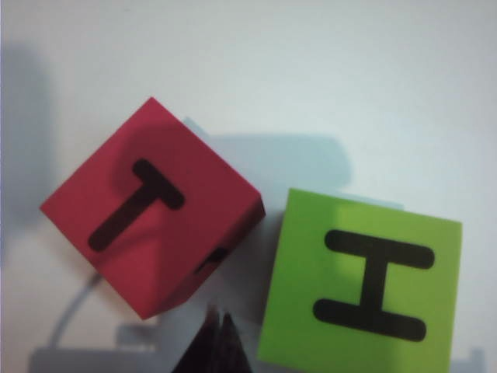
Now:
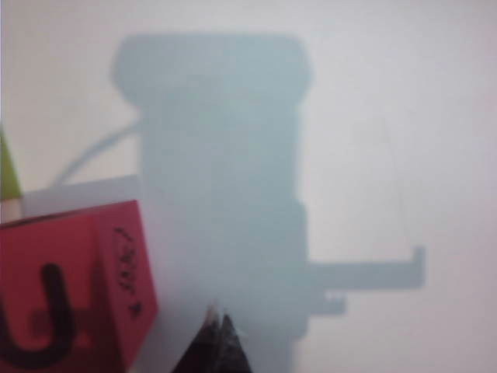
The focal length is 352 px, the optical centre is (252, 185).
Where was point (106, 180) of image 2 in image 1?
out of view
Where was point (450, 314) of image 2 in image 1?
out of view
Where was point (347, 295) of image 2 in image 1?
out of view
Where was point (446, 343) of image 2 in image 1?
out of view
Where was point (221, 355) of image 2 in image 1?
on the gripper
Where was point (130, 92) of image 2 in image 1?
out of view
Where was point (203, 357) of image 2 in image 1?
on the gripper
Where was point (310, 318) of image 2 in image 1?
out of view
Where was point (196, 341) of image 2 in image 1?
on the gripper
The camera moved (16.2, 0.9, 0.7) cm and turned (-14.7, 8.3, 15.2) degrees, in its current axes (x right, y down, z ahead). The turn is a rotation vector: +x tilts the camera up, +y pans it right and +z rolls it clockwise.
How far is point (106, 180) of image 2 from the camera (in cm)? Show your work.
In image 1: out of view, so can't triangulate
Depth ≈ 15.6 cm
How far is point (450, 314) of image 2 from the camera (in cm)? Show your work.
In image 1: out of view, so can't triangulate
Depth ≈ 16.9 cm
